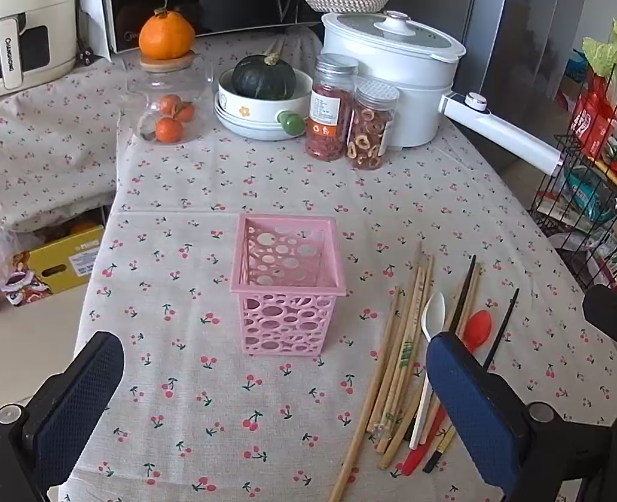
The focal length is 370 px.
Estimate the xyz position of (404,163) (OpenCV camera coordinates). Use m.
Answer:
(0.152, -0.135, 0.551)

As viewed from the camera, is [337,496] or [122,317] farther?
[122,317]

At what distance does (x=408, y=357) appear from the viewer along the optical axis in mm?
315

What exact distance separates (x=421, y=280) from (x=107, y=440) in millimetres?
342

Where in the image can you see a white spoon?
(429, 327)

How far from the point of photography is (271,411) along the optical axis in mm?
277

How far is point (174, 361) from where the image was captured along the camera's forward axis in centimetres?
29.5

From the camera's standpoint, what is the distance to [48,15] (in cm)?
39.5

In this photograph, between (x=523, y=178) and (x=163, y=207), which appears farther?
(x=523, y=178)

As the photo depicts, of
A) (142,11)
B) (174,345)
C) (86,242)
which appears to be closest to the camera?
(174,345)

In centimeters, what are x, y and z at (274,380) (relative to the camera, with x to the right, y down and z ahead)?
(-2.7, 11.0, 29.7)

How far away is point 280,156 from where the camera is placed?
20.55 inches

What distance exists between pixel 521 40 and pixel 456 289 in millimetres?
708

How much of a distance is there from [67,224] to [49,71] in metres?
0.311

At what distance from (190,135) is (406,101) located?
333 millimetres

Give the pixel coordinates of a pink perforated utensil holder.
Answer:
(287,282)

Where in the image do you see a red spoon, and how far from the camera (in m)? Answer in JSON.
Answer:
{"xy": [477, 325], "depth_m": 0.346}

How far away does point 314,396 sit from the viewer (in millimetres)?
291

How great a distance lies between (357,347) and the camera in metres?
0.329

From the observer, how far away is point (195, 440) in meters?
0.249
